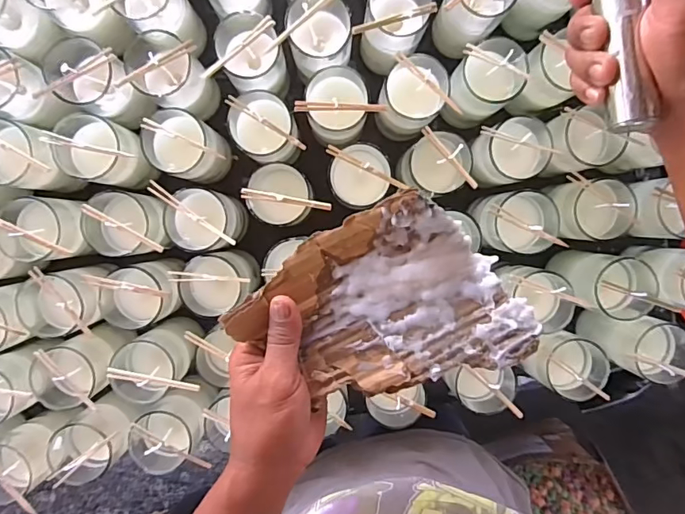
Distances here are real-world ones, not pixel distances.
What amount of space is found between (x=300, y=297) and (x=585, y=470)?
113.7 cm

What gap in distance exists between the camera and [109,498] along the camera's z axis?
1321 mm

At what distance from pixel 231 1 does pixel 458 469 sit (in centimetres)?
57.8

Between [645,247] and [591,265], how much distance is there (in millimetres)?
113

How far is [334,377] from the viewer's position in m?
0.337

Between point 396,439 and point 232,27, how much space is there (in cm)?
51.6

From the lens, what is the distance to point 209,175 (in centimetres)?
55.8

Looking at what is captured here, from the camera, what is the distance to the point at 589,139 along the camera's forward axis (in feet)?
1.733

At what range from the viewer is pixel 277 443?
12.17 inches

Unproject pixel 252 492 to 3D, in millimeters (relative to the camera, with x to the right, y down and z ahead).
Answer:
(-59, 153, 312)

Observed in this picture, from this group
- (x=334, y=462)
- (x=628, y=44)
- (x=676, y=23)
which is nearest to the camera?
(x=676, y=23)

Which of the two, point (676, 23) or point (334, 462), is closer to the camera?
point (676, 23)

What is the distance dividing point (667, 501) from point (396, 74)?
4.935 feet

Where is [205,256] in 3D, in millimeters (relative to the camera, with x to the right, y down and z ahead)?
(-142, 0, 498)

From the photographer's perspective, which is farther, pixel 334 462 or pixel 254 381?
pixel 334 462

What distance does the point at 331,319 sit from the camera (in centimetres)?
34.3

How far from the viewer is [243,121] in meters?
0.513

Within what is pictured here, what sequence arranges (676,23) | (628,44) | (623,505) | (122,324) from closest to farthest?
1. (676,23)
2. (628,44)
3. (122,324)
4. (623,505)

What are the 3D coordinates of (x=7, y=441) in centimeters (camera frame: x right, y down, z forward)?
(-36.9, 20.3, 52.8)

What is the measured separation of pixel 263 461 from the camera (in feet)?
1.018

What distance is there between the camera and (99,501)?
132.0cm

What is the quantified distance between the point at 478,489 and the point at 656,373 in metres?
0.228
